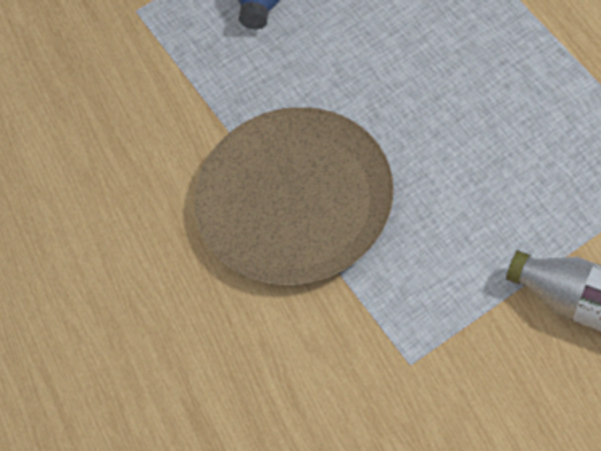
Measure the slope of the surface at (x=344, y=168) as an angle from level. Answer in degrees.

0 deg

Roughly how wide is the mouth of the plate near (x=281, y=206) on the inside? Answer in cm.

19.4cm

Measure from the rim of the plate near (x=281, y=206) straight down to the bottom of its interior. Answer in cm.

1.6cm

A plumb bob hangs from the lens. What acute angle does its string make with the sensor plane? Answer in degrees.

63 deg

